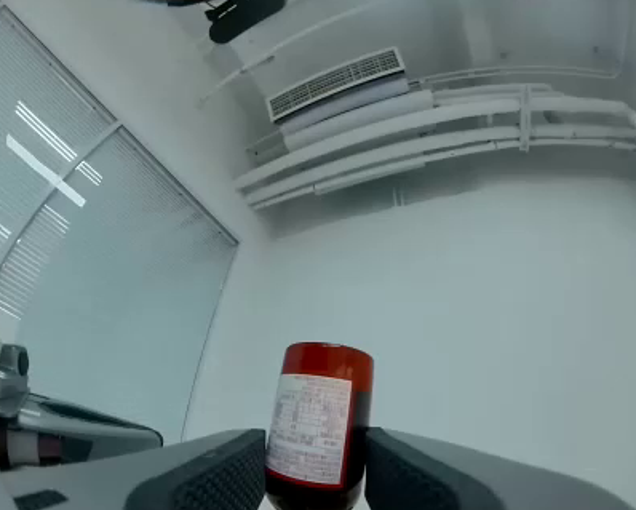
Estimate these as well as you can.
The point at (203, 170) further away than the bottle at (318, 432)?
yes
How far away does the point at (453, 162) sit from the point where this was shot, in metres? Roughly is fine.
about 1.82 metres
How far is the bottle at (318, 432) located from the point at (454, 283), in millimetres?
about 1308 millimetres
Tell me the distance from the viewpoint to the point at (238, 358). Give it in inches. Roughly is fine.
about 57 inches
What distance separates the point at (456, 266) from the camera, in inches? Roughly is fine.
about 48 inches
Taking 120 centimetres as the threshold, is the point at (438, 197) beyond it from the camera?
yes
